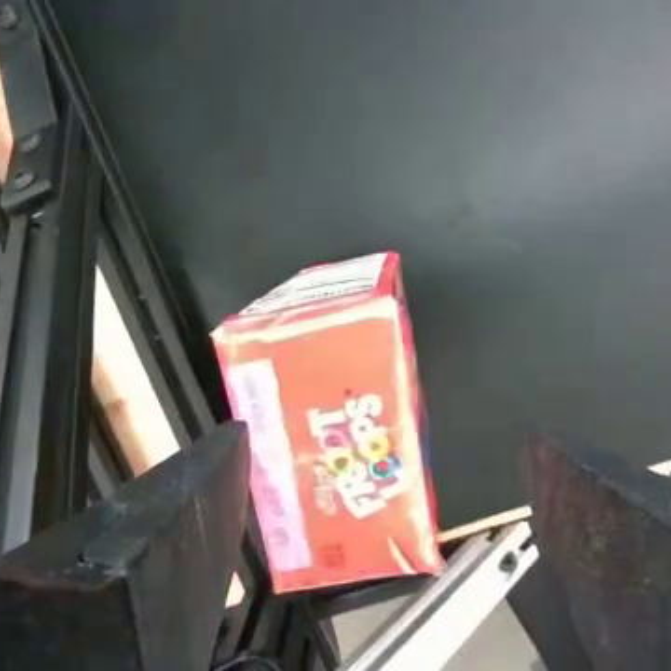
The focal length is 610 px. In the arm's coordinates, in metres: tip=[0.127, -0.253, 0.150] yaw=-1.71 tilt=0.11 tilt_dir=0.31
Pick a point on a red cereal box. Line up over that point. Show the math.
Red cereal box: at (314, 347)
Going straight down, the gripper lands at: (384, 397)
Gap right in the picture ≈ -0.016 m
Gap up in the picture ≈ 0.012 m
Picture right, in the arm's axes = (cos(yaw), sin(yaw)) = (cos(-1.71), sin(-1.71)) = (-0.139, -0.990)
Picture up, in the arm's axes = (-sin(yaw), cos(yaw)) = (0.990, -0.139)
Move = gap right × picture right + gap up × picture up = -0.016 × (-0.139, -0.990) + 0.012 × (0.990, -0.139) = (0.014, 0.014) m
Target = tip + move = (0.127, -0.253) + (0.014, 0.014) = (0.141, -0.239) m
Length of the move = √(0.014² + 0.014²) = 0.01980 m
Already lined up (within 0.02 m)? 0.01980 < 0.02, so yes
